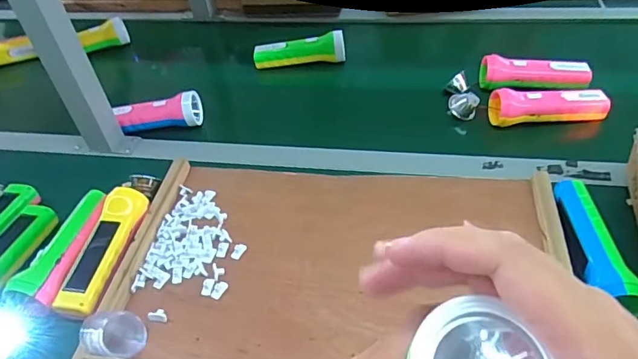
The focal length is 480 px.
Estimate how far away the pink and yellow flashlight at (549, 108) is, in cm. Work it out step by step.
Edges: (487, 107), (610, 107)
Real span ≈ 17.3 cm
Span in the image = 610 - 487 = 123 px
Distance from the camera = focal length · real span / span in the image = 480 · 17.3 / 123 = 67.5 cm
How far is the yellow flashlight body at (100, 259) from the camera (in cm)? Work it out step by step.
Edges: (134, 188), (70, 315)
Real span ≈ 15.9 cm
Span in the image = √((134 - 70)² + (315 - 188)²) = 142 px
Distance from the camera = focal length · real span / span in the image = 480 · 15.9 / 142 = 53.7 cm
